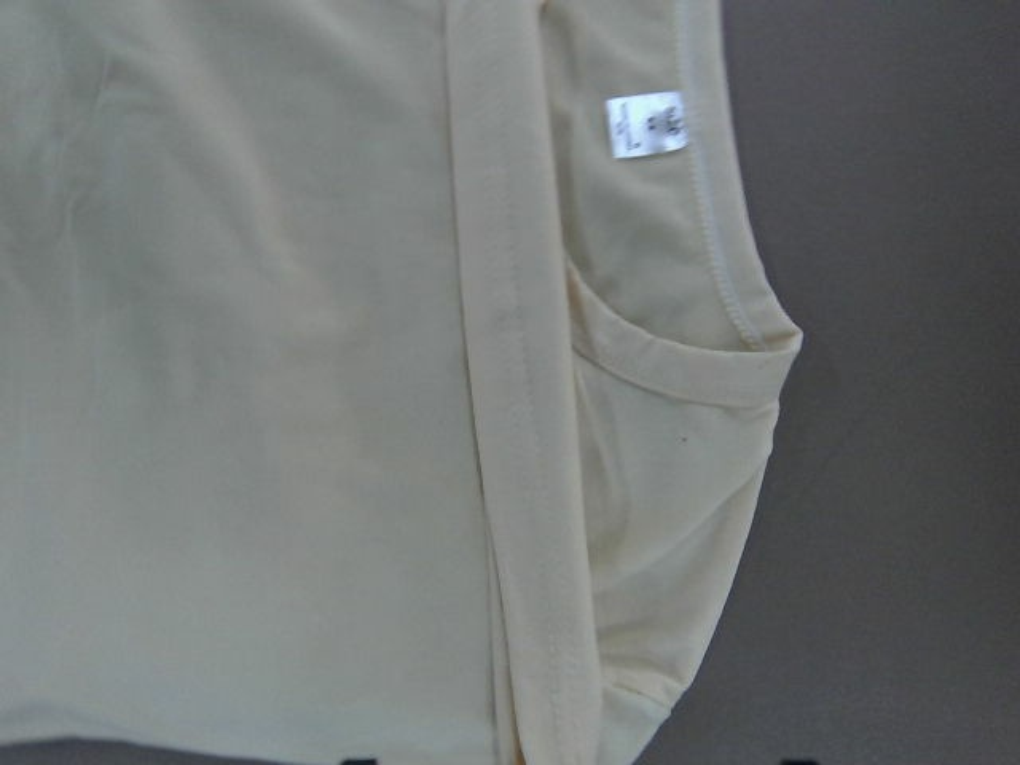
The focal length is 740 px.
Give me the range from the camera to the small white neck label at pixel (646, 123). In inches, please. 9.9 in.
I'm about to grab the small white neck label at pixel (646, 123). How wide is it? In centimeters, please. 2.5 cm.
